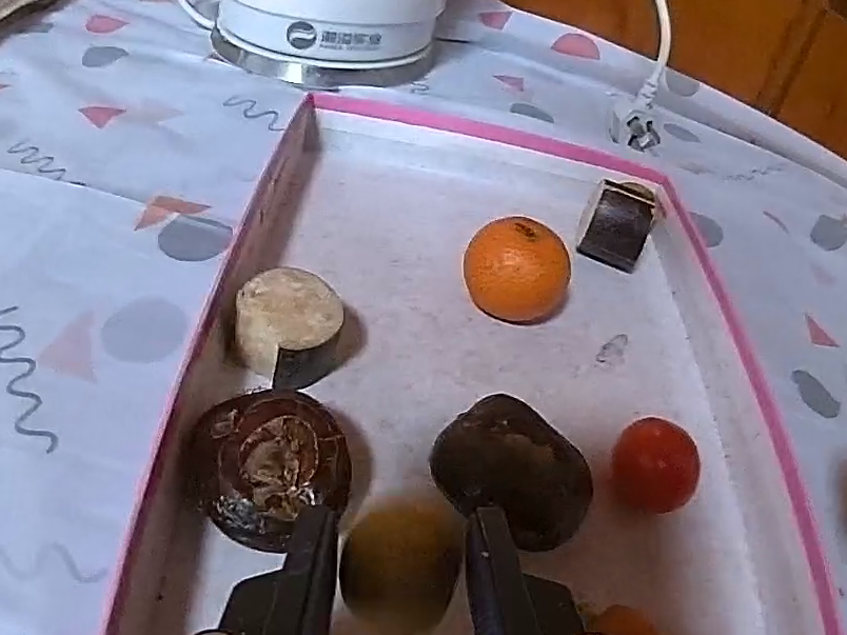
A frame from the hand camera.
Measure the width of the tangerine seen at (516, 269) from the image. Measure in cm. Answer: 3.9 cm.
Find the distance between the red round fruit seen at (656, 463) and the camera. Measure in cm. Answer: 18.4 cm.
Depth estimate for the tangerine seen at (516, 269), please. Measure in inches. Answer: 8.8 in.
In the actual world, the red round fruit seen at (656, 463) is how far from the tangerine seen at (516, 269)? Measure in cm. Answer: 8.3 cm.
